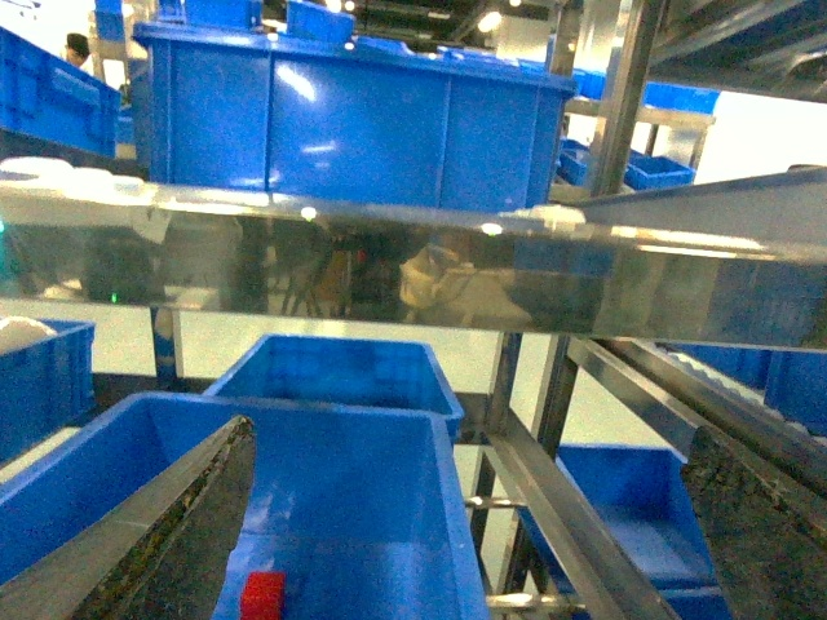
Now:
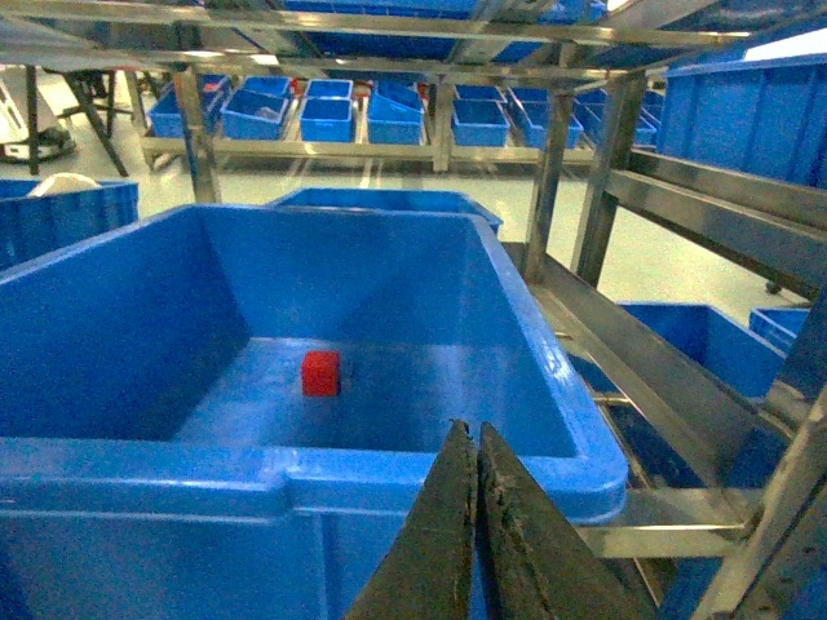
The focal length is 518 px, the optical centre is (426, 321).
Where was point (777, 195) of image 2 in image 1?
[728, 406]
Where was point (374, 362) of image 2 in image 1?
[324, 569]
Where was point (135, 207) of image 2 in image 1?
[88, 351]
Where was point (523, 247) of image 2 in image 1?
[487, 398]
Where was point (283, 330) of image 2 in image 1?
hidden
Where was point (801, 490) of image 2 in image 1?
out of view
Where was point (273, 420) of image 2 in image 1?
out of view
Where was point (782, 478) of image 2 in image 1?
out of view
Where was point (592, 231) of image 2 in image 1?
[554, 389]
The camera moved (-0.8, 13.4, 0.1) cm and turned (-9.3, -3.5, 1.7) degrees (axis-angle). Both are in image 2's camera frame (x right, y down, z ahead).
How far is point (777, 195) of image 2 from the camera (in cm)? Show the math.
Match in image 1: (728, 406)
Lens distortion: small
Without the rotation = (728, 406) rotated by (9.3, 3.5, -1.7) degrees = (769, 313)
Parallax in y = 313 - 195 = 118 px
Pixels from centre = 313 - 321 = -8 px
Depth = (focal length · move down - pixels from centre · move ahead) / parallax = (518 · 13.4 - (-8) · 0.1) / 118 = (6941.2 - (-0.8)) / 118 = 6942 / 118 = 58.8 cm
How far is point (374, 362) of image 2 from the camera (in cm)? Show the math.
Match in image 1: (324, 569)
Lens distortion: small
Without the rotation = (324, 569) rotated by (9.3, 3.5, -1.7) degrees = (367, 473)
Parallax in y = 473 - 362 = 111 px
Pixels from centre = 473 - 321 = 152 px
Depth = (focal length · move down - pixels from centre · move ahead) / parallax = (518 · 13.4 - 152 · 0.1) / 111 = (6941.2 - 15.2) / 111 = 6926 / 111 = 62.4 cm
